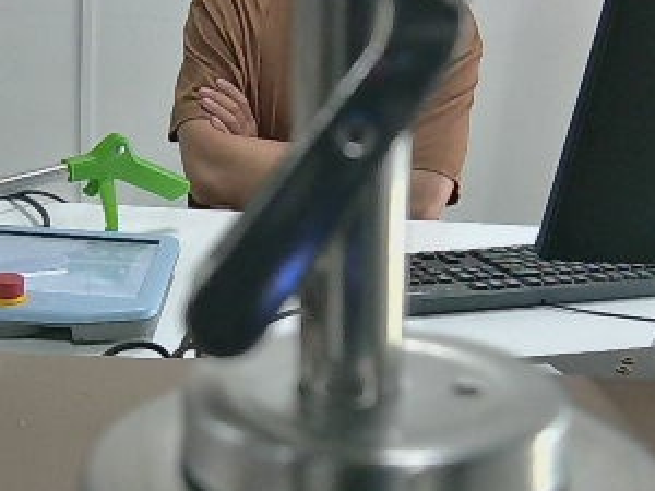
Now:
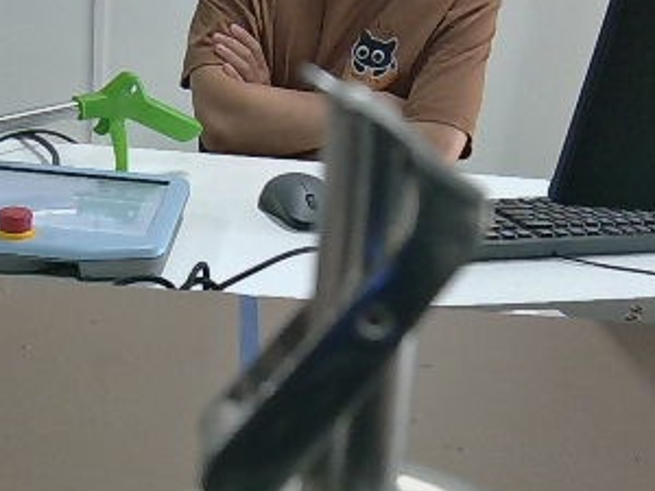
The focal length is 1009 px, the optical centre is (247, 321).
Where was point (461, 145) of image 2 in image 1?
[448, 192]
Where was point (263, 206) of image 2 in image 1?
hidden
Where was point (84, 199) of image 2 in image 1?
[75, 261]
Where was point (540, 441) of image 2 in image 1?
out of view
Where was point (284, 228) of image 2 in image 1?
hidden
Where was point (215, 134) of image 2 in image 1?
[204, 187]
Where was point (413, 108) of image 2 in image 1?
hidden
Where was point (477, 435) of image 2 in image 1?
out of view
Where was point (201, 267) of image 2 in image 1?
hidden
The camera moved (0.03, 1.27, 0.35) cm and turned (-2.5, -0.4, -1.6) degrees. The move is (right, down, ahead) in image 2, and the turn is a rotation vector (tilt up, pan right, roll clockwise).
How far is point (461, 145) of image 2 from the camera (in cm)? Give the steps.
In image 1: (448, 192)
Lens distortion: small
Corrected for the turn = (448, 192) rotated by (2.5, 0.4, 1.6) degrees = (461, 153)
Disparity in y = 153 - 145 = 8 px, too small to triangulate
Depth ≈ 143.0 cm
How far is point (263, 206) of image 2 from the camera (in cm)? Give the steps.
In image 1: hidden, so can't triangulate
Depth ≈ 106.0 cm
